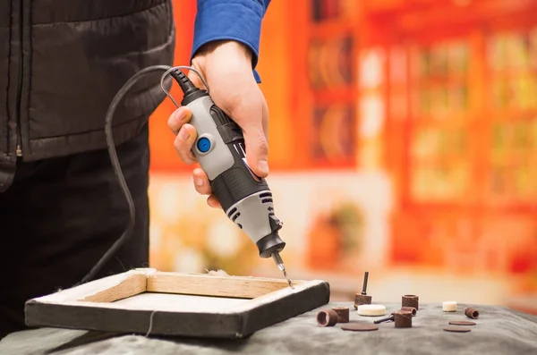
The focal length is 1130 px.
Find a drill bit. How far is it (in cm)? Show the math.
Pixel: (281, 266)
Edges: (274, 252), (293, 289)
Size in pixels = sqrt((293 - 274)^2 + (289 - 252)^2) = 42 px
Real size ≈ 3.8 cm
Distance from the camera = focal length * real size / size in pixels = 1130 * 3.8 / 42 = 102.2 cm
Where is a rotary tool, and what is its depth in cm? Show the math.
Pixel: (213, 162)
Edges: (132, 76), (292, 287)
Size in pixels = sqrt((292 - 132)^2 + (287 - 76)^2) = 265 px
Real size ≈ 24.3 cm
Distance from the camera = focal length * real size / size in pixels = 1130 * 24.3 / 265 = 103.6 cm
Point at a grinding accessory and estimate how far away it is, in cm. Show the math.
Pixel: (359, 327)
Edges: (341, 326), (378, 327)
Size in pixels = sqrt((378 - 341)^2 + (327 - 326)^2) = 37 px
Real size ≈ 3.0 cm
Distance from the camera = focal length * real size / size in pixels = 1130 * 3.0 / 37 = 91.6 cm
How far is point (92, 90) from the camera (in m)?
1.173
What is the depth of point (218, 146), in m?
1.043
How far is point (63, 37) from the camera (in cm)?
112.6
